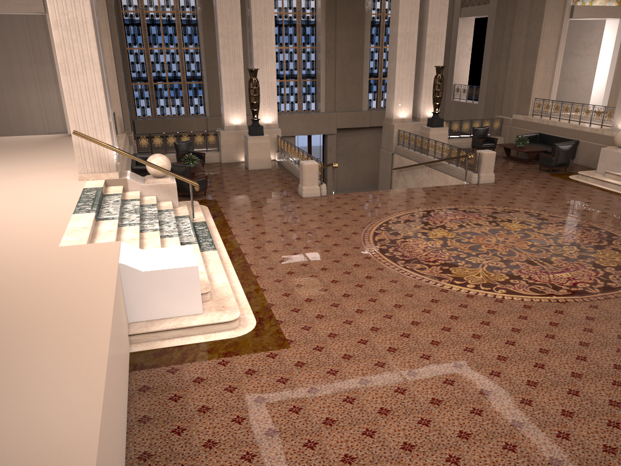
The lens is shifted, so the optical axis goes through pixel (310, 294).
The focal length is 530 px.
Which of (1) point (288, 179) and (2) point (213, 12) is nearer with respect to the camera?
(1) point (288, 179)

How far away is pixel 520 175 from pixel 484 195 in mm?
2754

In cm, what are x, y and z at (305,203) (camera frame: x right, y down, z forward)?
(-12, -212, 1248)

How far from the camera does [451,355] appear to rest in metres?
6.22

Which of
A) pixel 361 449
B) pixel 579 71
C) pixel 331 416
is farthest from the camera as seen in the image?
pixel 579 71

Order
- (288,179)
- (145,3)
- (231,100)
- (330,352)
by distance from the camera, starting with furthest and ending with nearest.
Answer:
(145,3)
(231,100)
(288,179)
(330,352)

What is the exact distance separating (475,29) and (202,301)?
24.0 metres

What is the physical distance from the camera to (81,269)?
6.15 metres

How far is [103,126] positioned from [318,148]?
1596 centimetres

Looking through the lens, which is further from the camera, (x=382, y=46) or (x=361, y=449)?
(x=382, y=46)

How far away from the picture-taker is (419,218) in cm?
1133

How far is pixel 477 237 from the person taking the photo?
10.2 m

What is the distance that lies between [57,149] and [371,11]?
53.2ft

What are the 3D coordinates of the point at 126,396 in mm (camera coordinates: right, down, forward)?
(-1863, 1033, 5408)

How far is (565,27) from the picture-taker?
1882 cm

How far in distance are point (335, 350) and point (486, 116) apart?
18.2m

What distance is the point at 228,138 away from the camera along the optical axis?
1683 centimetres

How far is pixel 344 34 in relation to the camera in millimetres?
23201

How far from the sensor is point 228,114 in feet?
55.2

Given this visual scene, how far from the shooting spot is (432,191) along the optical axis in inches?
530

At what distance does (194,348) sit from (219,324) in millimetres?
499

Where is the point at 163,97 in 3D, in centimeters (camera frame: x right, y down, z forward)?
(-628, -840, 2280)
